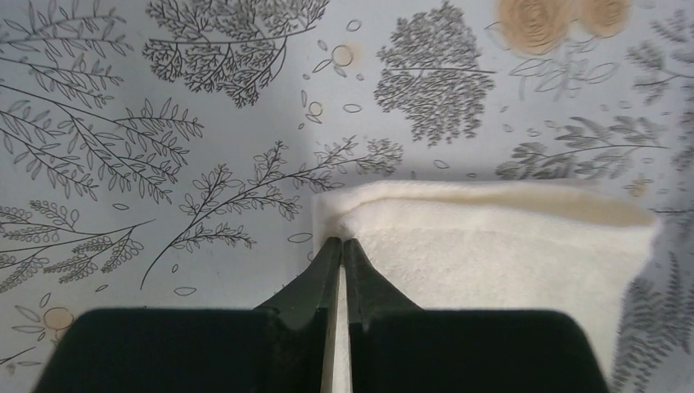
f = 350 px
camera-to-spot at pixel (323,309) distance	7.7 centimeters
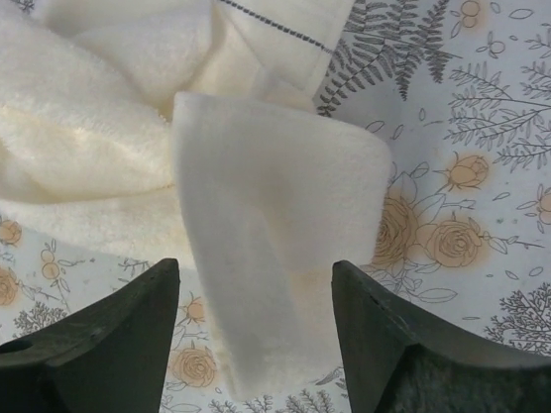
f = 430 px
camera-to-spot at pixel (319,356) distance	18.8 centimeters
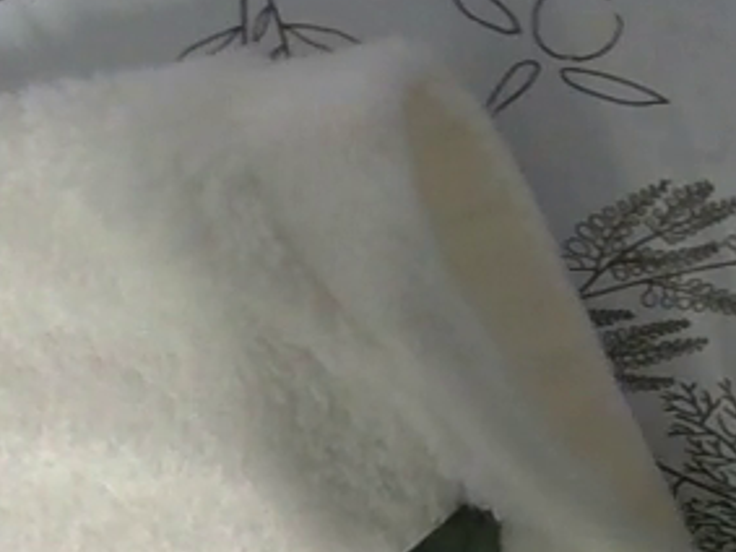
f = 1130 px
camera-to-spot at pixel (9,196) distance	12.7 centimeters
